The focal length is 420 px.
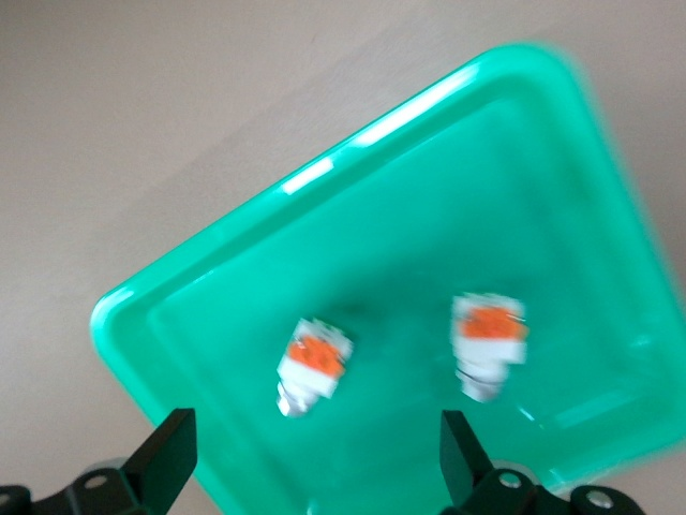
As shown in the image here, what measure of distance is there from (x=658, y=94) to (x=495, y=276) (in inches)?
5.34

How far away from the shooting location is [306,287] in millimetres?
280

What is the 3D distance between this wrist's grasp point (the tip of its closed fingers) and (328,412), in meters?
0.148

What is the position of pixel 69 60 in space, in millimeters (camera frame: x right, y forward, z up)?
(-173, 257, 126)

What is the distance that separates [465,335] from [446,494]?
0.419 ft

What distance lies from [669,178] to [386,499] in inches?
11.32

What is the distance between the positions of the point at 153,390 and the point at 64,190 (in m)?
0.149

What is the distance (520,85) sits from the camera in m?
0.221

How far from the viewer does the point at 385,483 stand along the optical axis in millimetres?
314

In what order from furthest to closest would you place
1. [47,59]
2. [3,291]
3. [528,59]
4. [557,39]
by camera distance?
[3,291]
[47,59]
[557,39]
[528,59]

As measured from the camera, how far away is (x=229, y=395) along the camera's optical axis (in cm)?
30.8

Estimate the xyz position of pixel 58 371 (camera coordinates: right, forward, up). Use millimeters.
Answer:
(-223, 319, -85)

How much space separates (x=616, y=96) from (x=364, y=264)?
17.6cm

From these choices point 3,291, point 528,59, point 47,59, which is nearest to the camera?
point 528,59

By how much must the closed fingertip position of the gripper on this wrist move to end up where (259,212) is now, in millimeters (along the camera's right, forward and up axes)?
(-38, 71, 90)

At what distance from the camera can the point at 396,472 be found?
0.311 meters

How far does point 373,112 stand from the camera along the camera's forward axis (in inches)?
9.79

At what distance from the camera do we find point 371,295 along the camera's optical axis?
27.8cm

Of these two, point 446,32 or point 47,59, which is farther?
point 47,59

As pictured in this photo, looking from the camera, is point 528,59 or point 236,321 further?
point 236,321

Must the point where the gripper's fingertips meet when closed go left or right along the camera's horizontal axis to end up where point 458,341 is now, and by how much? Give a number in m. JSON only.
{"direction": "right", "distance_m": 0.078}

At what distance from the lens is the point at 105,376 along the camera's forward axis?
12.43 inches

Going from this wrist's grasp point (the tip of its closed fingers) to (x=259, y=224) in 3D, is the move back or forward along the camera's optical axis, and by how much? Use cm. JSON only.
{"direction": "forward", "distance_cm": 8.3}

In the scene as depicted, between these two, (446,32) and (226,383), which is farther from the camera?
(226,383)

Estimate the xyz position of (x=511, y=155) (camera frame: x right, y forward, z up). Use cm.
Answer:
(9.9, 24.6, 6.4)

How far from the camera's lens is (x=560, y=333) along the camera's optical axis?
272mm

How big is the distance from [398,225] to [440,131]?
0.062 m
